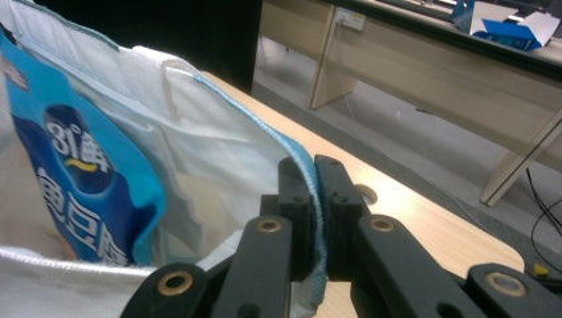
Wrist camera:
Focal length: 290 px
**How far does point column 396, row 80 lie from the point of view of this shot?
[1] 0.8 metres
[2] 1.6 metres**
2

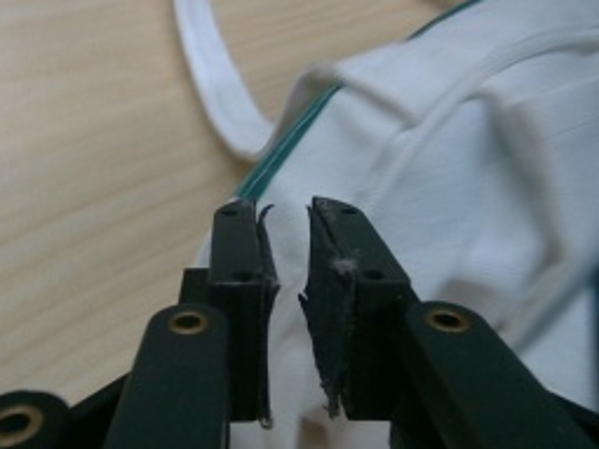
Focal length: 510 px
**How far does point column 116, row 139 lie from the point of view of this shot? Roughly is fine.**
0.2 metres

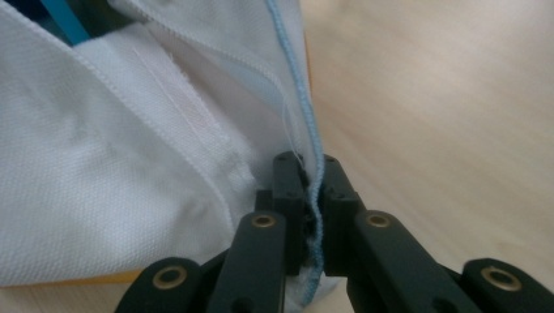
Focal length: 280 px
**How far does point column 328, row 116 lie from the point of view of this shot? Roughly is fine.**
0.2 metres

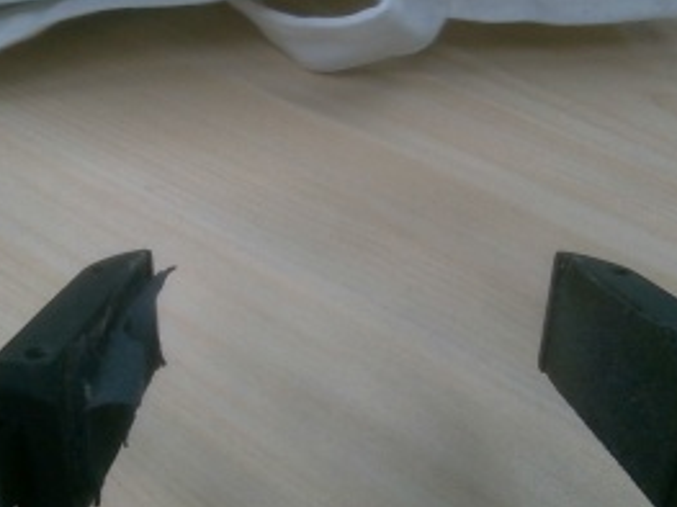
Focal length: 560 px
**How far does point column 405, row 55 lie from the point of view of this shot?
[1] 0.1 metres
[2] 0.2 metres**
2

